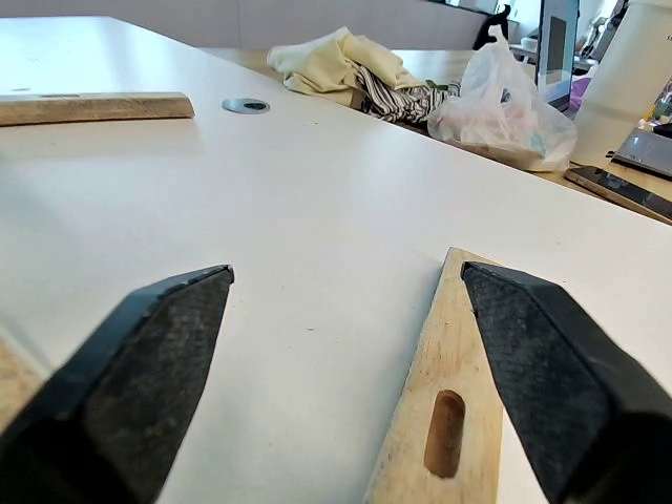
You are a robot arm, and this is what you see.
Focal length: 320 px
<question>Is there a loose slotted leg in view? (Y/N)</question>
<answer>Y.</answer>
